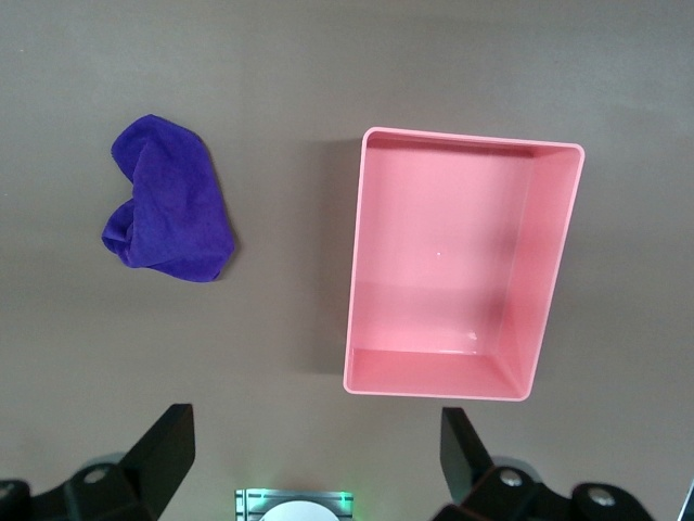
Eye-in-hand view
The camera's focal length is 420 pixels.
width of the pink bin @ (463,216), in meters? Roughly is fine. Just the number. 0.25
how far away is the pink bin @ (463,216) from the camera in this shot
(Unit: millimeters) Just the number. 563
